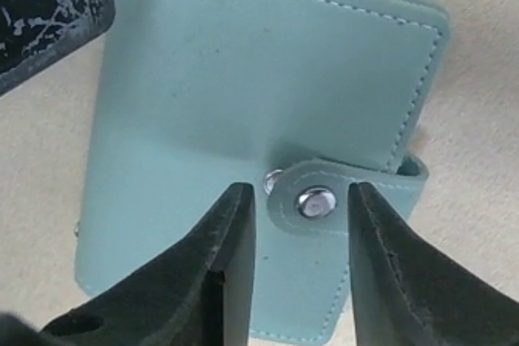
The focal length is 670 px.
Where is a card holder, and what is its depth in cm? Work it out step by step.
Pixel: (269, 65)
Endpoints: (97, 100), (424, 182)
Span in pixels = sqrt((424 - 97)^2 + (182 - 100)^2) = 337 px
True span: about 8.2 cm
Distance = focal length * true span / span in pixels = 670 * 8.2 / 337 = 16.3 cm
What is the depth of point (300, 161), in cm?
16.1
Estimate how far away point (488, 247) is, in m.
0.198
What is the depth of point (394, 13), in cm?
14.5
